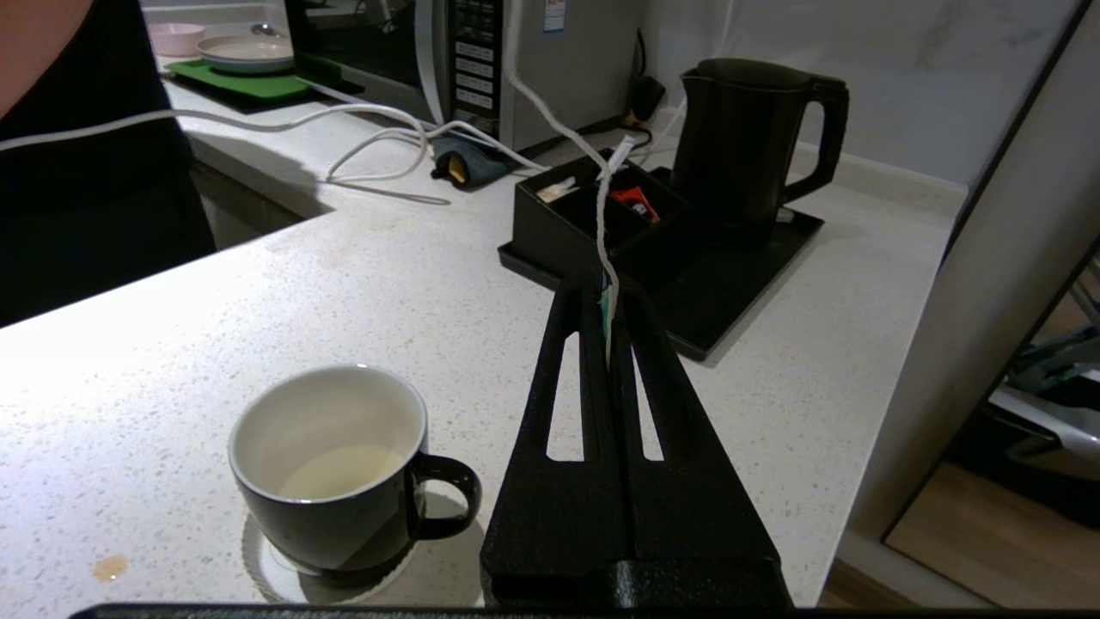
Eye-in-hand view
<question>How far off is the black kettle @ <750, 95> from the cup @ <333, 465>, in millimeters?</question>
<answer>498mm</answer>
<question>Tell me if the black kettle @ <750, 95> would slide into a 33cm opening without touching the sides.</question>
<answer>yes</answer>
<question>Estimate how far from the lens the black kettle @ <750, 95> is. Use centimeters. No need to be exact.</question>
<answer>55cm</answer>
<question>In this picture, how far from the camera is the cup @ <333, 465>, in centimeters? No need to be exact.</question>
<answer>32cm</answer>
